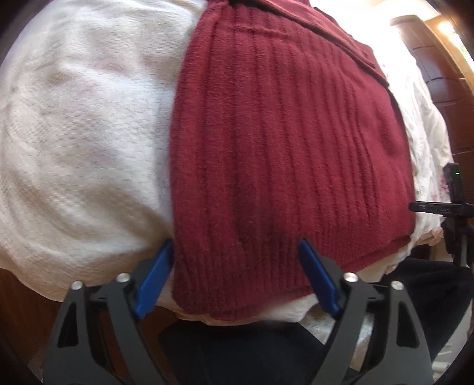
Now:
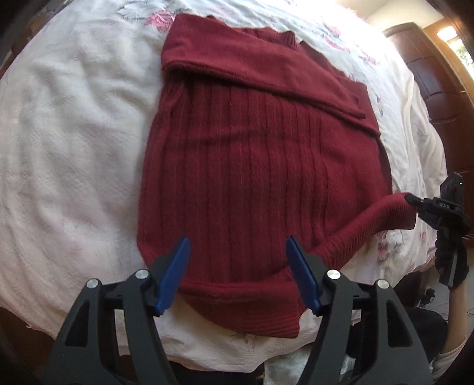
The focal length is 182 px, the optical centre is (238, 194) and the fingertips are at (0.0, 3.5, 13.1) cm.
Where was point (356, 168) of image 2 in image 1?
[374, 98]
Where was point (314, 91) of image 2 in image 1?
[332, 32]
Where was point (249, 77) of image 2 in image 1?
[280, 9]
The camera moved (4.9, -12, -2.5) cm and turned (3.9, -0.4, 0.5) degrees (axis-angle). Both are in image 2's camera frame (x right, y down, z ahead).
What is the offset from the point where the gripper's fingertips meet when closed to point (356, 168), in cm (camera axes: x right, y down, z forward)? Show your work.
In image 1: (374, 98)
Lens distortion: too large to triangulate
Depth ≈ 27.2 cm
Right of the camera ≈ 20.9 cm
Down from the camera ≈ -4.6 cm
Offset = (right, down, depth) - fingertips = (20.9, -4.6, 27.2) - (0.0, 3.5, 13.1) = (20.9, -8.1, 14.1) cm
If I closed now, would that point be between the fingertips? no
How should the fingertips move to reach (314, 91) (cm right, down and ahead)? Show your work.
In image 1: (332, 32)
Lens distortion: too large to triangulate
Depth ≈ 24.3 cm
Right of the camera ≈ 12.3 cm
Down from the camera ≈ -16.8 cm
Offset = (right, down, depth) - fingertips = (12.3, -16.8, 24.3) - (0.0, 3.5, 13.1) = (12.3, -20.3, 11.2) cm
If I closed now, would that point be between the fingertips? no
